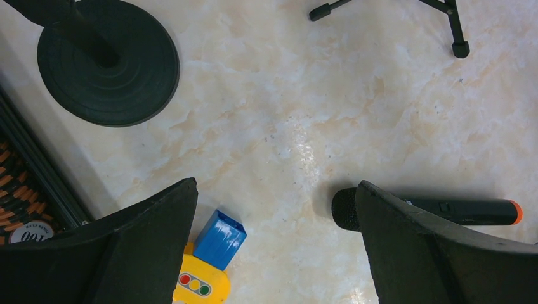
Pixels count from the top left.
Left or right of the claw is the round-based stand @ column 117, row 95?
left
How far sideways must you move the gripper to be aligned with the black microphone @ column 467, row 211?
21.7 centimeters to the right
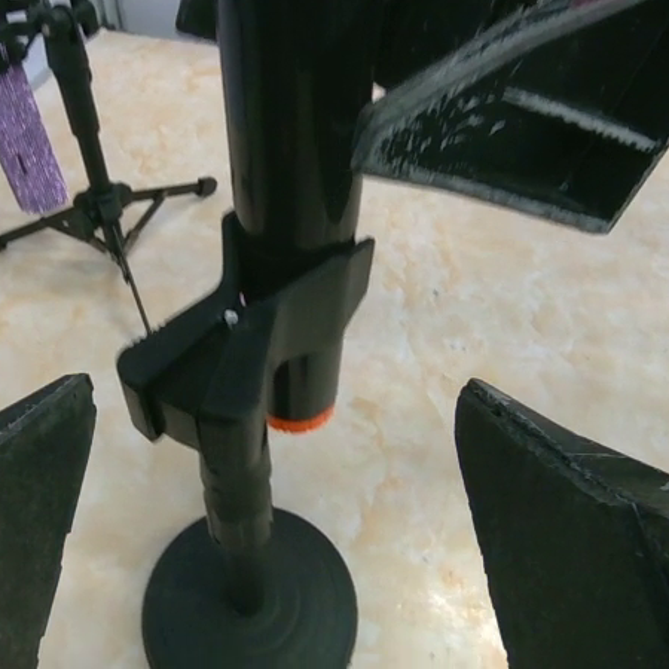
Left or right of the claw is the glittery purple microphone @ column 18, row 130?
left
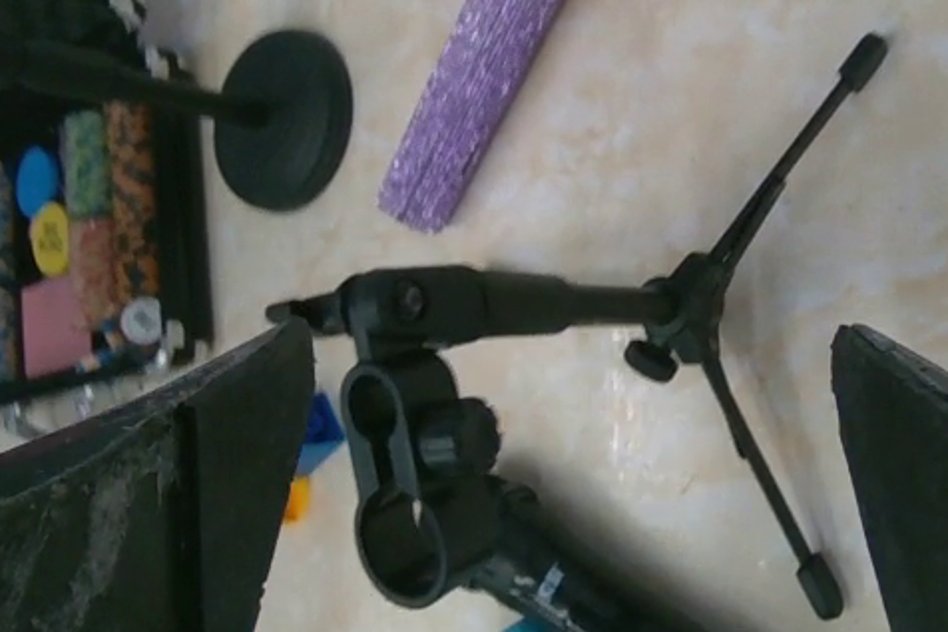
Left or right of the claw is the small black tripod stand @ column 455, row 531?
left
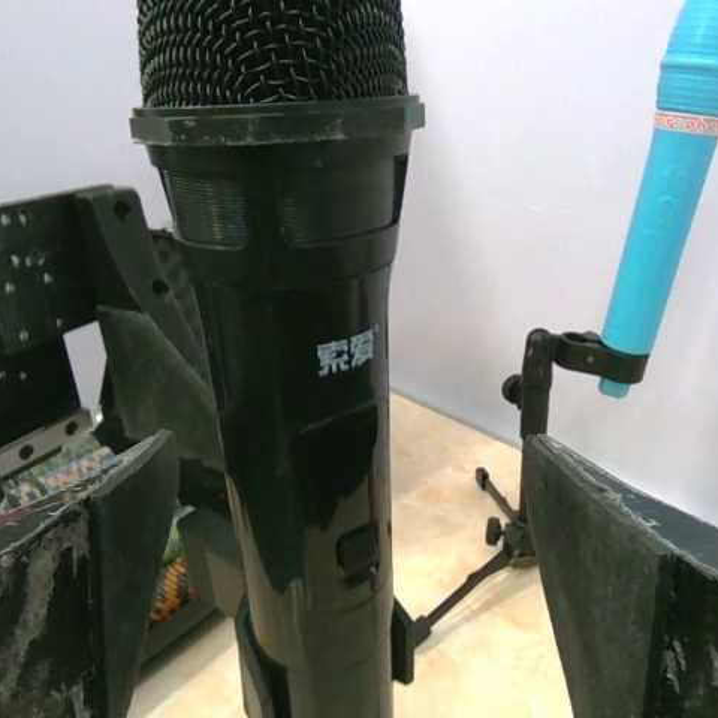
Left or right of the claw is the small tripod @ column 576, row 352?
right
